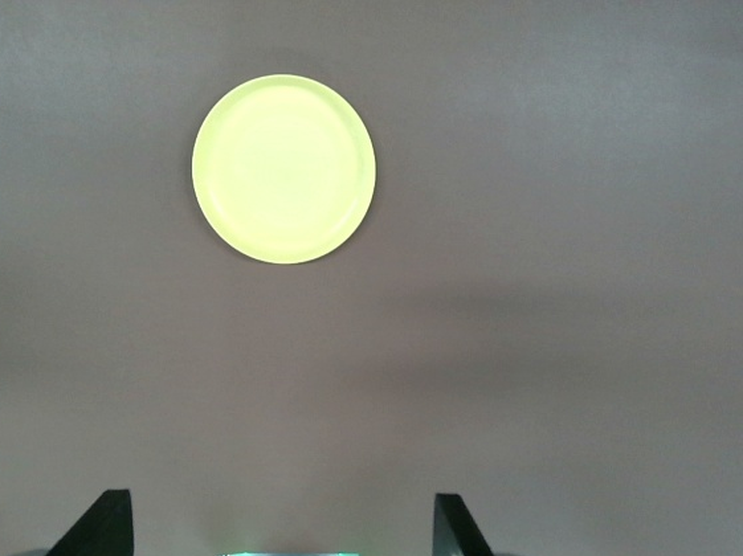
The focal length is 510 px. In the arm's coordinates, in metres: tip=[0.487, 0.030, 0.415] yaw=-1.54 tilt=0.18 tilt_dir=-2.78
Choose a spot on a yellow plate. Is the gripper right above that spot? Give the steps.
Yellow plate: at (282, 152)
Spot straight below the gripper: (286, 269)
Offset right in the image ≈ 0.000 m
Offset up in the image ≈ 0.121 m
Image right, in the arm's axes = (cos(yaw), sin(yaw)) = (cos(-1.54), sin(-1.54)) = (0.031, -1.000)
Image up, in the arm's axes = (-sin(yaw), cos(yaw)) = (1.000, 0.031)
Move = offset right * image right + offset up * image up = 0.000 * (0.031, -1.000) + 0.121 * (1.000, 0.031) = (0.121, 0.004) m
New position = tip + move = (0.487, 0.030) + (0.121, 0.004) = (0.608, 0.034) m
Distance to move = sqrt(0.121^2 + 0.004^2) = 0.121 m
Lined up (within 0.02 m)? 0.121 >= 0.02, so no
